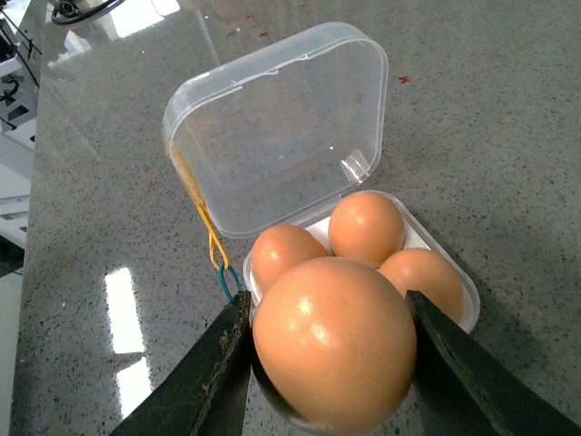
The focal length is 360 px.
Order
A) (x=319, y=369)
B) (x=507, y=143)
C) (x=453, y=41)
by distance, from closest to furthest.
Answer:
(x=319, y=369), (x=507, y=143), (x=453, y=41)

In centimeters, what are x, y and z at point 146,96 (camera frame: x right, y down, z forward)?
(-17.5, -15.2, 43.3)

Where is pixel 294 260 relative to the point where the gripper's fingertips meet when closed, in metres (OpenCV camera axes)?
(-0.006, -0.004, 0.081)

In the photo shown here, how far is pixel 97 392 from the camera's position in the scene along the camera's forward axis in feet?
0.703

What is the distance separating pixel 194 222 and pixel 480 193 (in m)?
0.210

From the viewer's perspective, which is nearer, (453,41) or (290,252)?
(290,252)

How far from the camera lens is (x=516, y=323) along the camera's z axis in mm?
189

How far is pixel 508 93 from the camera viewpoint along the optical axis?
1.007 ft

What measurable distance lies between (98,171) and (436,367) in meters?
0.367

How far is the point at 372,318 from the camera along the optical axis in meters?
0.077

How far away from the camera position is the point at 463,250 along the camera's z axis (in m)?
0.223

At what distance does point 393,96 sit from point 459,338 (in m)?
0.306

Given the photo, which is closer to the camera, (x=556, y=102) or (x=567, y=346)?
(x=567, y=346)

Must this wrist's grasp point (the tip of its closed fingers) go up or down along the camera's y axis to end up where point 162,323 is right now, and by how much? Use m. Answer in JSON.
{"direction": "down", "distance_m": 0.043}

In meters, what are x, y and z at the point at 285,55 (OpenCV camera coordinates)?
(-0.002, -0.065, 0.140)

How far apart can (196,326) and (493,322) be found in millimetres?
172

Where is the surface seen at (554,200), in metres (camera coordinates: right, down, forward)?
(0.170, -0.014, 0.231)

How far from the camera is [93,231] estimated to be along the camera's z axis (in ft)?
0.992

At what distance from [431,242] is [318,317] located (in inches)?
5.20

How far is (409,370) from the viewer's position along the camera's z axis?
0.079m

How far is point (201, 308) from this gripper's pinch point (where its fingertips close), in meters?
0.153

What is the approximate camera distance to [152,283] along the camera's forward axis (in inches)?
10.07

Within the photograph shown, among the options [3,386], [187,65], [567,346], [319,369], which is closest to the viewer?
[319,369]

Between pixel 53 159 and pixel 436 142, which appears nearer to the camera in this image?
pixel 436 142

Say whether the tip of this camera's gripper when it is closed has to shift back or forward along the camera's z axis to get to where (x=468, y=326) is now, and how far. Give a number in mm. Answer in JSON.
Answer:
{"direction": "forward", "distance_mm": 58}

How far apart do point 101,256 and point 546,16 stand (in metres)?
0.484

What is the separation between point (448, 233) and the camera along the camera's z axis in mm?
233
